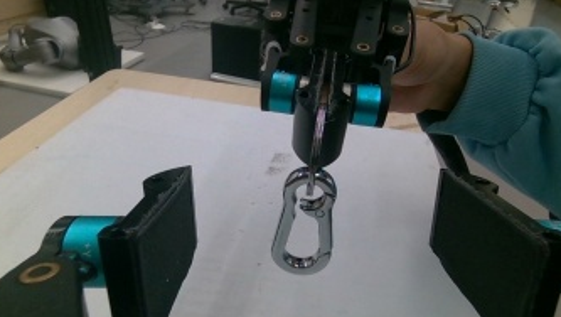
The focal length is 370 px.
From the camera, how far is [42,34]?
1.981m

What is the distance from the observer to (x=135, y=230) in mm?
68

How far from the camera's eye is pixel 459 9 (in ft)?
11.327

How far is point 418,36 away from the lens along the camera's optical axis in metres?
0.215

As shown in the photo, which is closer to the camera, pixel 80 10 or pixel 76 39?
pixel 80 10

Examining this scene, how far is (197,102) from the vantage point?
58.2 cm

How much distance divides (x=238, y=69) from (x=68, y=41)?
3.057ft

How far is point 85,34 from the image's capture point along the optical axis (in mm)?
1270

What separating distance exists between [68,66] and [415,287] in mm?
2267

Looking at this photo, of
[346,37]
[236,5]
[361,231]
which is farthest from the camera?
[236,5]

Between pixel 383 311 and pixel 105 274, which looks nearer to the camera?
pixel 105 274

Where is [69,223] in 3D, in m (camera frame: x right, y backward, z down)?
(-0.043, -0.074, 0.013)

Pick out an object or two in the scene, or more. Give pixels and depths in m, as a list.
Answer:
- carabiner [304, 231]: 0.367 m

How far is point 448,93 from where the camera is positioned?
0.828ft

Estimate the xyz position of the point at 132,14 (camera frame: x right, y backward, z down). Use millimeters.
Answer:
(-1261, -3139, -1223)

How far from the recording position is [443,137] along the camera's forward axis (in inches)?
11.36

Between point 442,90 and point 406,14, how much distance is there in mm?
101

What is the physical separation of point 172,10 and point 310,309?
3.550 metres
